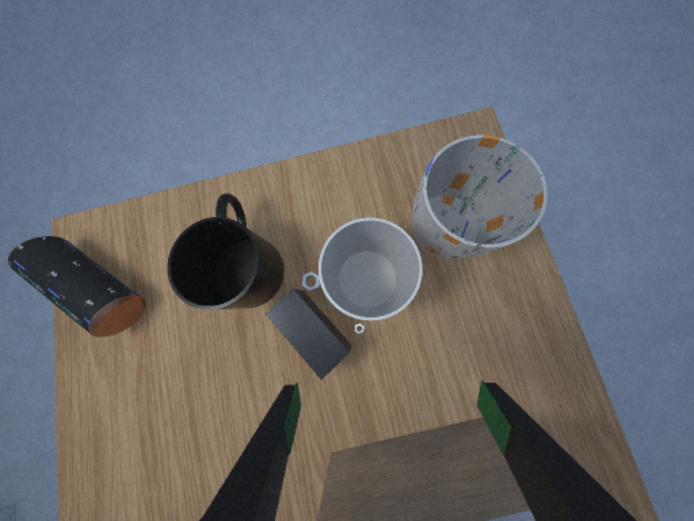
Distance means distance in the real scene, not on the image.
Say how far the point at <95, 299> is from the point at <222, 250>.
~12.7 centimetres
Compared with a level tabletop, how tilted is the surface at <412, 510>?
~90°
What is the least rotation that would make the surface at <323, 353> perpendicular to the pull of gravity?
~0°
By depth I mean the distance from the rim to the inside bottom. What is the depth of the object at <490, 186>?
~9.3 centimetres
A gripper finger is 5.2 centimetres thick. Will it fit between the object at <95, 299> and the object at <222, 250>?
yes
